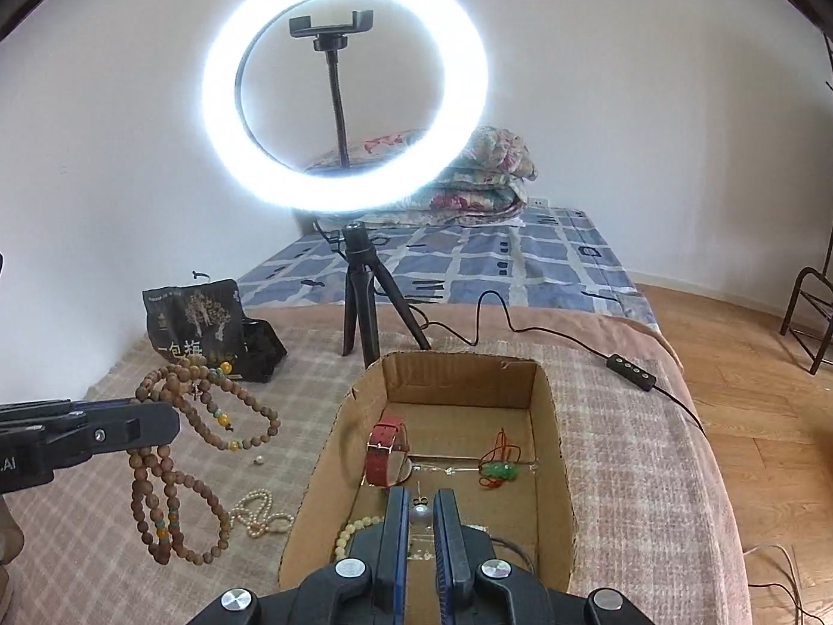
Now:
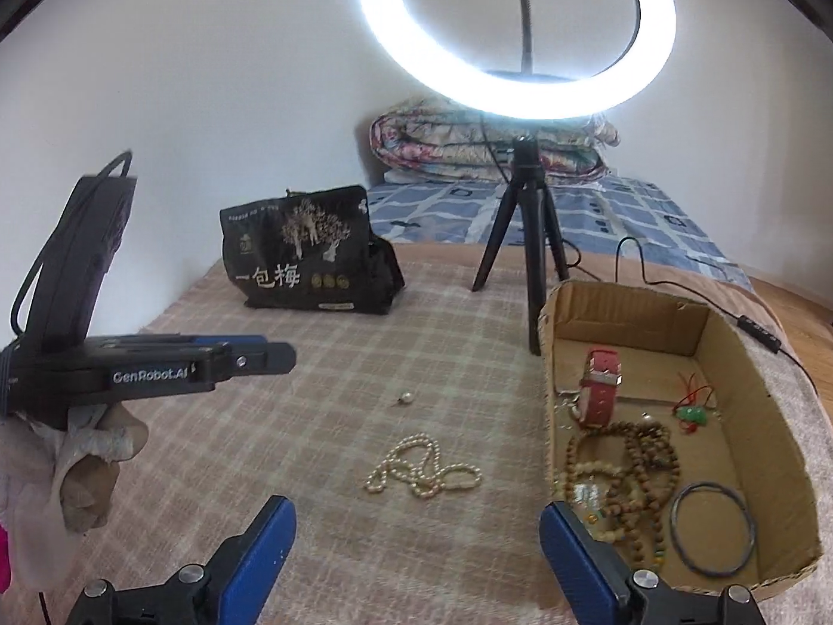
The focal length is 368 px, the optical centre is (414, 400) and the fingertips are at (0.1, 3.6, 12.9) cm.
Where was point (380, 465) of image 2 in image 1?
[231, 511]
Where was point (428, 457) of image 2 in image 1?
[263, 507]
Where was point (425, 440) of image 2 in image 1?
[263, 494]
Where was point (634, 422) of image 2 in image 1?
[433, 480]
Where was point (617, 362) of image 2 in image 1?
[394, 434]
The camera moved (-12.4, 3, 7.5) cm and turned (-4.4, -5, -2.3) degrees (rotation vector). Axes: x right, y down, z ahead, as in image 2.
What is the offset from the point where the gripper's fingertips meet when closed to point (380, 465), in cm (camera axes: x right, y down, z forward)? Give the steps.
In image 1: (231, 511)
Lens distortion: too large to triangulate
Depth: about 25.0 cm
Right of the camera = (x - centre x) * depth / focal length = (380 - 414) * 25.0 / 368 = -2.3 cm
Down from the camera = (y - centre y) * depth / focal length = (465 - 400) * 25.0 / 368 = 4.4 cm
Offset = (right, down, depth) - fingertips = (-2.3, 4.4, 25.0) - (0.1, 3.6, 12.9) = (-2.4, 0.8, 12.1) cm
Between the fingers? no
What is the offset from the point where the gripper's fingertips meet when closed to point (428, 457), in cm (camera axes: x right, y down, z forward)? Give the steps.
In image 1: (263, 507)
Lens distortion: too large to triangulate
Depth: about 25.4 cm
Right of the camera = (x - centre x) * depth / focal length = (428 - 414) * 25.4 / 368 = 1.0 cm
Down from the camera = (y - centre y) * depth / focal length = (457 - 400) * 25.4 / 368 = 3.9 cm
Offset = (right, down, depth) - fingertips = (1.0, 3.9, 25.4) - (0.1, 3.6, 12.9) = (0.9, 0.3, 12.5) cm
Between the fingers? no
